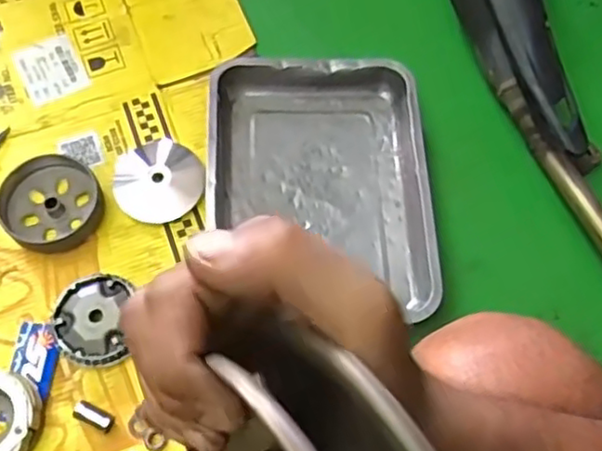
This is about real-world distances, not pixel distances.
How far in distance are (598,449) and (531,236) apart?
2.086ft

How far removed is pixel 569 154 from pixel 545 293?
175mm

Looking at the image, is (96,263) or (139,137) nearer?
(96,263)

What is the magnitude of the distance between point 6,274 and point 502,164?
2.074 feet

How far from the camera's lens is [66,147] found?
0.863 m

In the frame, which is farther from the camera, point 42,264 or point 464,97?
point 464,97

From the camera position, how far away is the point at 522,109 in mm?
857

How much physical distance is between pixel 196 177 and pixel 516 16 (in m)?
0.452

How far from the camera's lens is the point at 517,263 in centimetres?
85.4

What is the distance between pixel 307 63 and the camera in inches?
35.08

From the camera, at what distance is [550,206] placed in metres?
0.842

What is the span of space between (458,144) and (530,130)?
0.095 m

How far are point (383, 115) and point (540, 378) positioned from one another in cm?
62.3

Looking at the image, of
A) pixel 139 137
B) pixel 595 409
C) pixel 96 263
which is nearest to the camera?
pixel 595 409

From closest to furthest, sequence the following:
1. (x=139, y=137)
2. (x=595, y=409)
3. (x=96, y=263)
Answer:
(x=595, y=409) < (x=96, y=263) < (x=139, y=137)

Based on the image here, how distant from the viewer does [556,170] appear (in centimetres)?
83.9

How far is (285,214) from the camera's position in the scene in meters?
0.825

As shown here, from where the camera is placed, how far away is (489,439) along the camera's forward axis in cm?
22.9

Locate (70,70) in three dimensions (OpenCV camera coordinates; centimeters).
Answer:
(-32.0, -21.4, 92.1)

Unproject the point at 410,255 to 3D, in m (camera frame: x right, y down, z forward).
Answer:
(0.131, 0.036, 0.801)

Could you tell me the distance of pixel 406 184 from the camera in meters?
0.845

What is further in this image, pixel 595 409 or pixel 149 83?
pixel 149 83

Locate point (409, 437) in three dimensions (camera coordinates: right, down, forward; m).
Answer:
(0.028, 0.055, 0.171)
